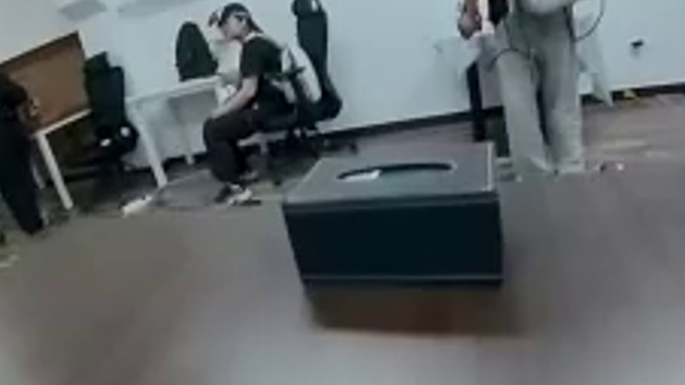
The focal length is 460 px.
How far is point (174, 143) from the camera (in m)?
4.236
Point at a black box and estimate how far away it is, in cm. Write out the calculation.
Pixel: (395, 234)
Edges: (286, 226), (501, 215)
Size in the image = √((501 − 286)² + (226 − 215)²) = 215 px
Physical size ≈ 20.4 cm
Depth = focal length × physical size / size in the image = 460 × 20.4 / 215 = 43.6 cm
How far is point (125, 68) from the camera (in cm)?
408.6
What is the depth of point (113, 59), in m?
4.015
